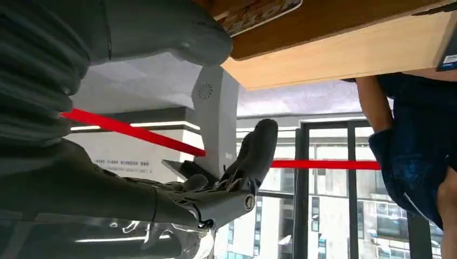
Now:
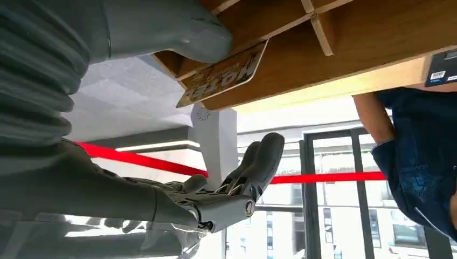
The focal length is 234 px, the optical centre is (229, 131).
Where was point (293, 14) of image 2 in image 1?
out of view
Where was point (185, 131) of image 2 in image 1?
[182, 112]
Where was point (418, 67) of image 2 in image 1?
[433, 49]
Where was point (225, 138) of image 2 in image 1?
[225, 118]
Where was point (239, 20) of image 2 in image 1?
out of view
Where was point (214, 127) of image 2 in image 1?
[215, 106]
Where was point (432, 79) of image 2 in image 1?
[445, 62]
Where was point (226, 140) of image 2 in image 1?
[225, 120]
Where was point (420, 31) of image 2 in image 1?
out of view
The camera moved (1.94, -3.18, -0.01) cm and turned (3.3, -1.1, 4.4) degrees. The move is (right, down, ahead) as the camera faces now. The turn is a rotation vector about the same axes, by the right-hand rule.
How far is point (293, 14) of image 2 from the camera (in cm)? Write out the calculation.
Same point in image 1: out of view, so can't triangulate
Estimated depth ≈ 11.7 cm
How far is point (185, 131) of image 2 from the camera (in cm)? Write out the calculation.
Same point in image 1: (182, 112)
Lens distortion: small
Corrected for the turn = (182, 112) rotated by (-3.3, 1.1, -4.4) degrees = (186, 129)
Shift in y = 129 − 131 = -2 px, too small to triangulate
Estimated depth ≈ 277.8 cm
